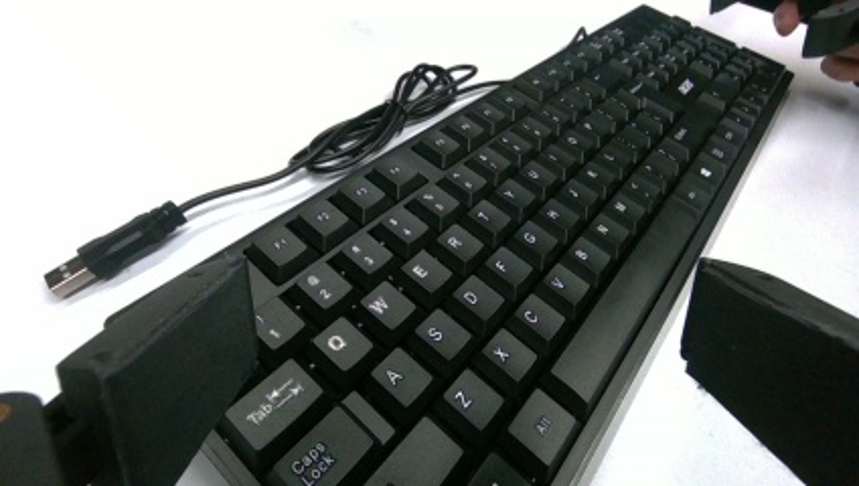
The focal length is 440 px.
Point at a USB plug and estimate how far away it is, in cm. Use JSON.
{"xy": [108, 254], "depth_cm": 15.0}
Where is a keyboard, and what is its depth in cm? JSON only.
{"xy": [469, 278], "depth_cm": 15.3}
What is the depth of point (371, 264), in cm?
14.9
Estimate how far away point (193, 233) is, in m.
0.17
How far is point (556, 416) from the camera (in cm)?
12.7
